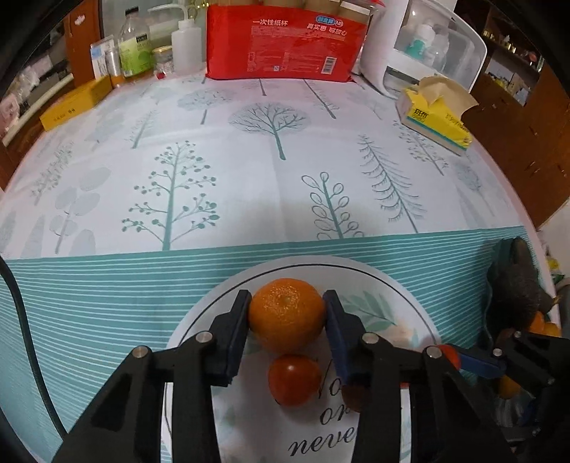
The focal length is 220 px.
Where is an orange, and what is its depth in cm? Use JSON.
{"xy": [285, 315], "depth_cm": 9.7}
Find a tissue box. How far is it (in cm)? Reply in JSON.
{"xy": [434, 121], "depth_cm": 25.4}
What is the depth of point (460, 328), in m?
0.132
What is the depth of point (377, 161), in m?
0.217
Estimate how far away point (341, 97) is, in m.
0.301
